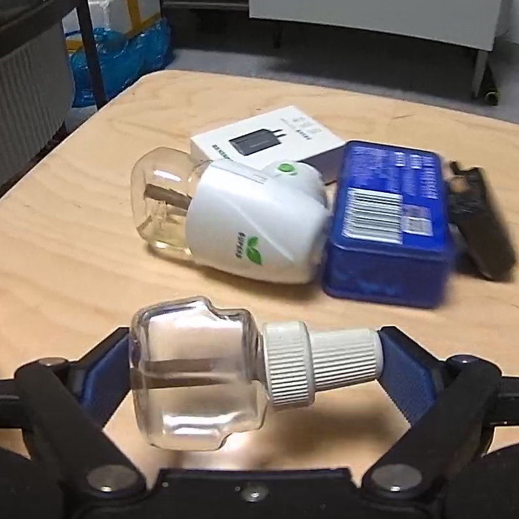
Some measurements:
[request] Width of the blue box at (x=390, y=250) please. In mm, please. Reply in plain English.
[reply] In reality, the blue box at (x=390, y=250) is 49 millimetres wide.
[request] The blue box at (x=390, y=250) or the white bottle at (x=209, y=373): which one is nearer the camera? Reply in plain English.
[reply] Comparing how far the blue box at (x=390, y=250) and the white bottle at (x=209, y=373) are from the camera, the nearer is the white bottle.
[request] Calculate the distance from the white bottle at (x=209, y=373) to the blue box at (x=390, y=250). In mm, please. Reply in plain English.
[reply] The distance separating the white bottle at (x=209, y=373) and the blue box at (x=390, y=250) is roughly 104 millimetres.
